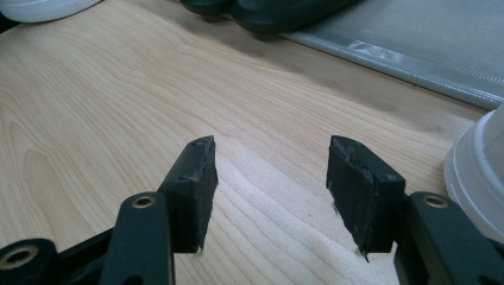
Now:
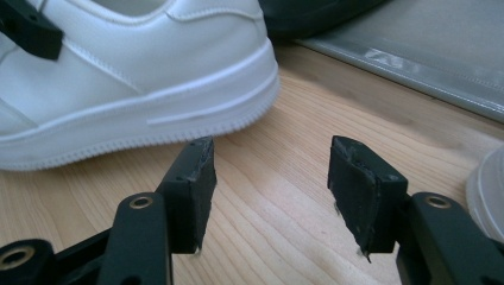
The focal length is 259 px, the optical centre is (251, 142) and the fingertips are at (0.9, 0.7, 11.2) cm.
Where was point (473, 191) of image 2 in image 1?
[449, 168]
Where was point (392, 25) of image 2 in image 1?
[375, 17]
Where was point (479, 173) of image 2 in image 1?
[454, 151]
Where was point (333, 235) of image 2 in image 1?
[319, 217]
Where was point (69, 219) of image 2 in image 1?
[60, 212]
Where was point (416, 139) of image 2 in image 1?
[398, 124]
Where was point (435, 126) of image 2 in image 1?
[415, 111]
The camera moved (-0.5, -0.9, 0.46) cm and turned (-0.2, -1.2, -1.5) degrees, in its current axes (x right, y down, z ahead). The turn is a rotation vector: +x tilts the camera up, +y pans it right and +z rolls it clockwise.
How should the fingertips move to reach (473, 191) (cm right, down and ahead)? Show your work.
Same point in image 1: (449, 168)
Lens distortion: small
Without the rotation = (449, 168) rotated by (0.2, 1.2, 1.5) degrees = (457, 173)
Disparity in y = 173 - 191 = -18 px
Pixels from centre = 173 - 142 = 31 px
Depth = (focal length * move down - pixels from centre * move ahead) / disparity = (259 * (-0.9) - 31 * 0.46) / (-18) = (-233.1 - 14.26) / (-18) = -247.36 / (-18) = 13.7 cm
Right of the camera ≈ 11.9 cm
Down from the camera ≈ 2.7 cm
From the fingertips = (right, down, depth) - fingertips = (11.9, 2.7, 13.7) - (0.9, 0.7, 11.2) = (11.0, 2.0, 2.5) cm
Between the fingers? no
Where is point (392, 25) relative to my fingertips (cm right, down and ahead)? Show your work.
Same point in image 1: (375, 17)
Lens distortion: small
Without the rotation = (375, 17) rotated by (0.2, 1.2, 1.5) degrees = (385, 18)
Disparity in x = 385 - 392 = -7 px, too small to triangulate
Depth ≈ 25.2 cm
Right of the camera ≈ 13.9 cm
Down from the camera ≈ -11.5 cm
From the fingertips = (right, down, depth) - fingertips = (13.9, -11.5, 25.2) - (0.9, 0.7, 11.2) = (13.0, -12.2, 14.0) cm
Between the fingers? no
